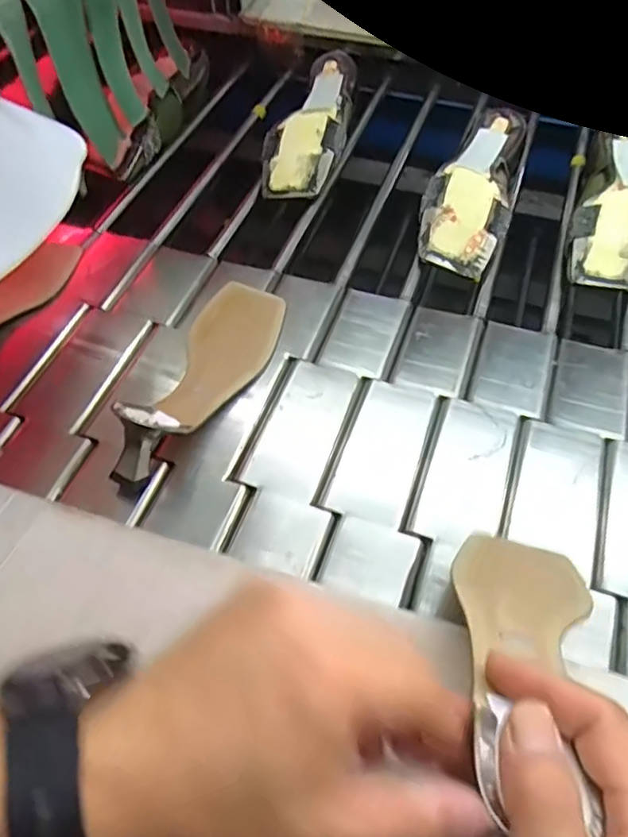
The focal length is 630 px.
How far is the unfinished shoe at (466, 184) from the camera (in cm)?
62.6
